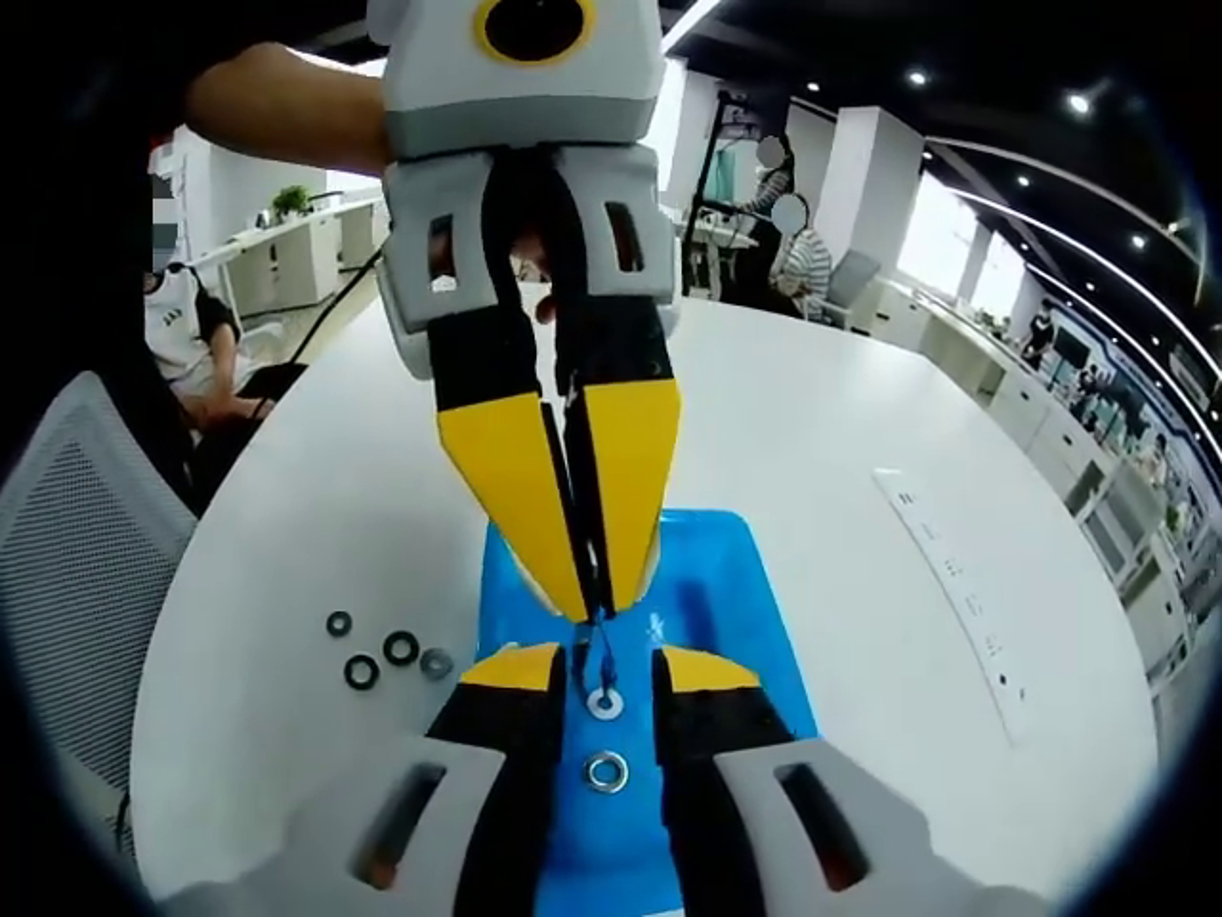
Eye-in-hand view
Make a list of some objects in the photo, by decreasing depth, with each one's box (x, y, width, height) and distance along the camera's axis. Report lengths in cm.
1. white cabinet: [338, 203, 46, 66]; 286.4 cm
2. white cabinet: [871, 287, 61, 65]; 239.7 cm
3. white cabinet: [275, 216, 63, 92]; 211.1 cm
4. gray mesh chair: [813, 250, 67, 79]; 179.3 cm
5. black rubber ring: [327, 611, 26, 27]; 16.3 cm
6. silver metal washer: [420, 648, 34, 34]; 16.2 cm
7. silver metal washer: [586, 688, 38, 32]; 16.0 cm
8. silver metal washer: [582, 751, 46, 44]; 13.6 cm

